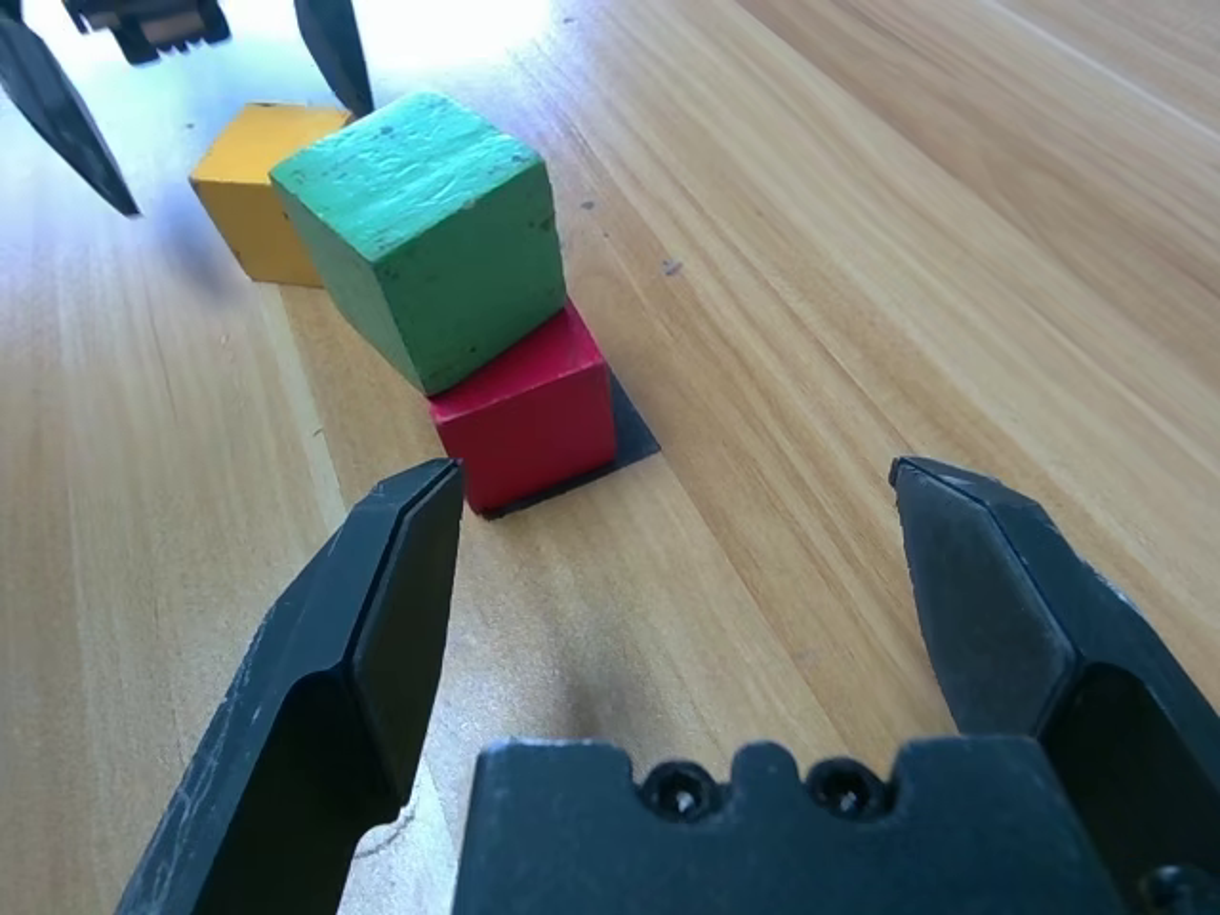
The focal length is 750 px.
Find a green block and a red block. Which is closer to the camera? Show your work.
Green block: pixel (422, 210), depth: about 13.4 cm
Red block: pixel (527, 424), depth: about 16.9 cm
Compare the depths: 13.4 < 16.9
Closer: green block
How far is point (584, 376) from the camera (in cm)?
16.5
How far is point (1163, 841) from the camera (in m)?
0.068
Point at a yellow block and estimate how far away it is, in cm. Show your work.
Location: (264, 134)
Opposite edges: (248, 274), (278, 105)
Apparent size = sqrt((278 - 248)^2 + (274 - 105)^2) = 172 px
Physical size: about 5.4 cm
Depth = focal length * physical size / apparent size = 750 * 5.4 / 172 = 23.5 cm
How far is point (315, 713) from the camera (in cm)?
7.9
